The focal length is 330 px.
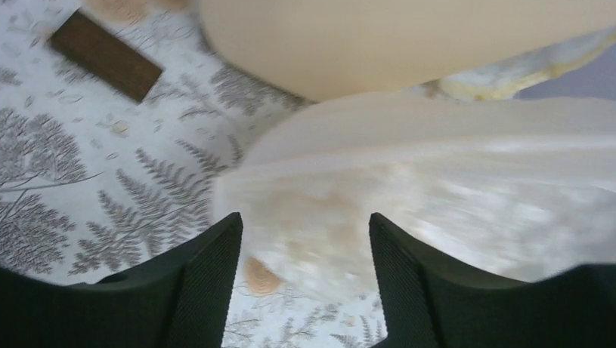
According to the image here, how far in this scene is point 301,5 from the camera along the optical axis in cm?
19.0

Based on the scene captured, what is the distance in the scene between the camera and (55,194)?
20.1 centimetres

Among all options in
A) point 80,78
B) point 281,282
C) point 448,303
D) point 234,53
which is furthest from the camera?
point 281,282

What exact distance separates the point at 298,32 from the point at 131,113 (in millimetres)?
131

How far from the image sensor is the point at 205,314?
98 mm

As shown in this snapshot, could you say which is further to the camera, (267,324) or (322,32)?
(267,324)

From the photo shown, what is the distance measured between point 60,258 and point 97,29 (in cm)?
14.8

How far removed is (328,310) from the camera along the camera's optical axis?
31.6 cm

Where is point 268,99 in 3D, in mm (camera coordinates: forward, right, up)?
(301, -36, 69)

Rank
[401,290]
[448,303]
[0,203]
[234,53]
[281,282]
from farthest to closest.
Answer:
[281,282], [234,53], [0,203], [401,290], [448,303]

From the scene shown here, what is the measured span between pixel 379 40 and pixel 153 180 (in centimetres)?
18.2

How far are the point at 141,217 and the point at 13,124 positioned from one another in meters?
0.090

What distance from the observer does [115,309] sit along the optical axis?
0.054m

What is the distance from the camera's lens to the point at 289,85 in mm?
289

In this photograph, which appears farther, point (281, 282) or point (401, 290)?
point (281, 282)

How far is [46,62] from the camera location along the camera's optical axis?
0.205 m

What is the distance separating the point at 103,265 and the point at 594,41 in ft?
2.145

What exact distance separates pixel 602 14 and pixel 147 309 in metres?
0.224

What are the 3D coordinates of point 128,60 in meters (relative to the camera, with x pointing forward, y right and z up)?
(0.221, -0.122, 0.077)

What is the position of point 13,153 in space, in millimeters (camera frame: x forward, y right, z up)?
(192, -173, 12)

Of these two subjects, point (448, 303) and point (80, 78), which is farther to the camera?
point (80, 78)

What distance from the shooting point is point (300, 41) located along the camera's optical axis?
22.1 cm

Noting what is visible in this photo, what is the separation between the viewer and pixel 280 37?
0.730 feet
